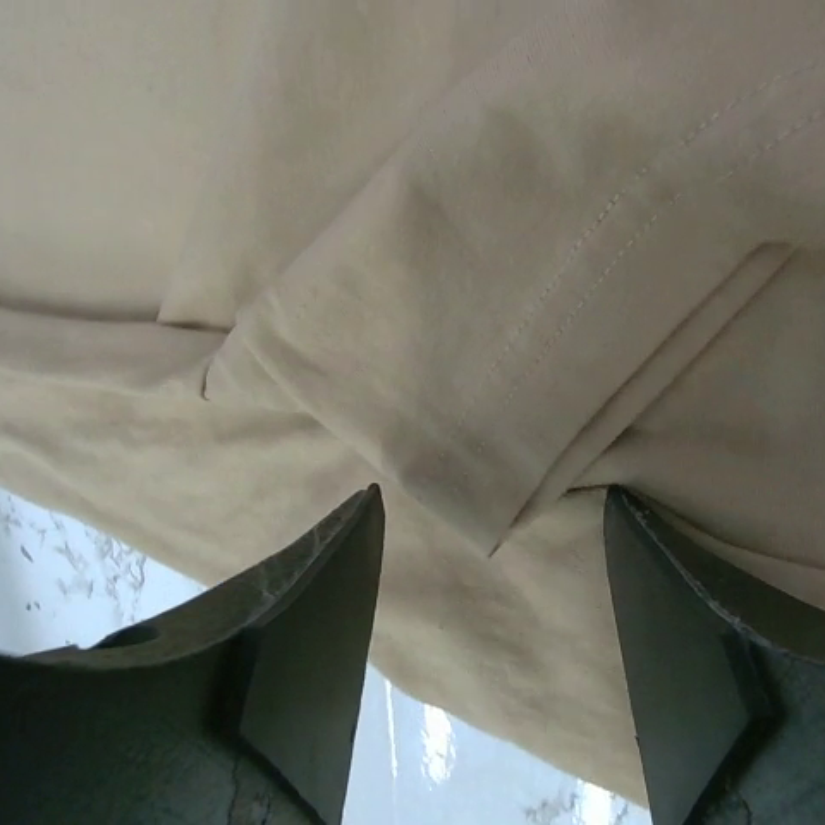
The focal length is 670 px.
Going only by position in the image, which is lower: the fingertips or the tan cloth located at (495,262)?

The fingertips.

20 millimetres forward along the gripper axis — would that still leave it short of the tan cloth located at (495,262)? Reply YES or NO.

YES.

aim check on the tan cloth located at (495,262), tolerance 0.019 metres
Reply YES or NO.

NO.

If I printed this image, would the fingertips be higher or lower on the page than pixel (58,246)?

Lower.

